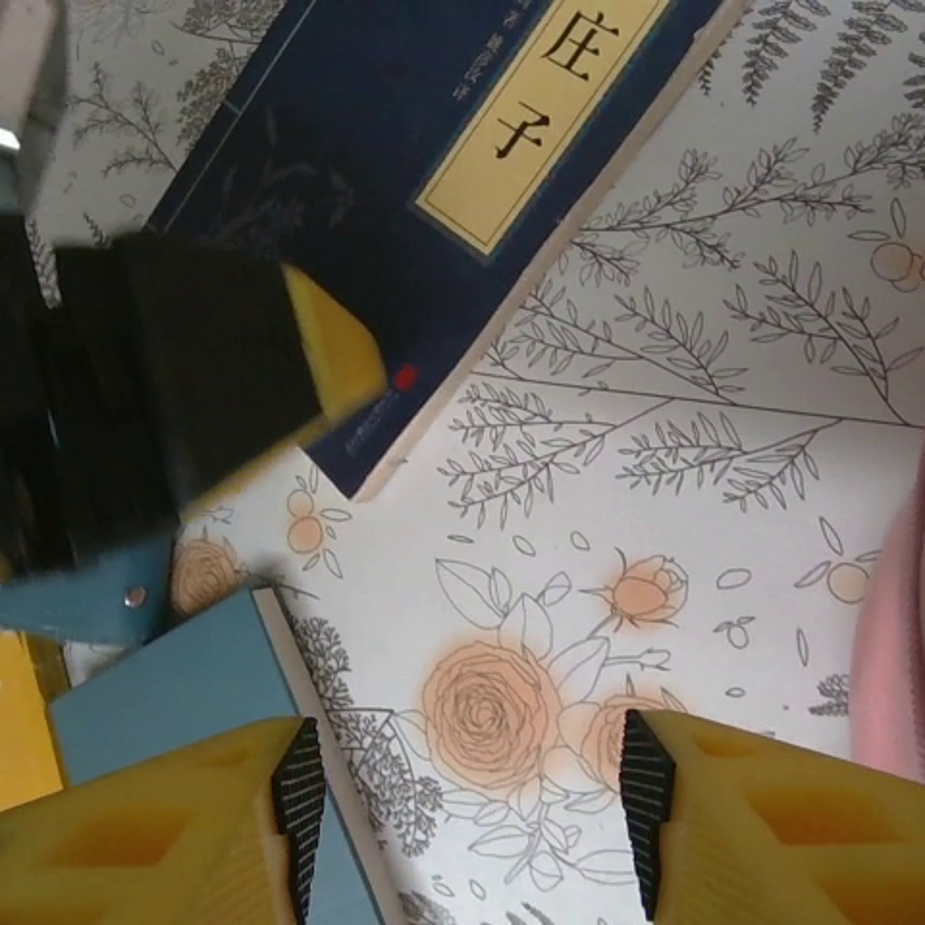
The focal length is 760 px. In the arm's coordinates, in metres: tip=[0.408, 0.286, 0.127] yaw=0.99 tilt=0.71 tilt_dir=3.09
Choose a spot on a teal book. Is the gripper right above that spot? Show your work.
Teal book: pixel (189, 715)
Spot straight below the gripper: (637, 661)
Offset right in the image ≈ -0.132 m
Offset up in the image ≈ -0.019 m
Image right, in the arm's axes = (cos(yaw), sin(yaw)) = (cos(0.99), sin(0.99)) = (0.549, 0.836)
Image up, in the arm's axes = (-sin(yaw), cos(yaw)) = (-0.836, 0.549)
Move = offset right * image right + offset up * image up = -0.132 * (0.549, 0.836) + (-0.019) * (-0.836, 0.549) = (-0.057, -0.121) m
New position = tip + move = (0.408, 0.286) + (-0.057, -0.121) = (0.351, 0.165) m
Length of the move = sqrt((-0.057)^2 + (-0.121)^2) = 0.134 m
Lined up (within 0.02 m)? 0.134 >= 0.02, so no
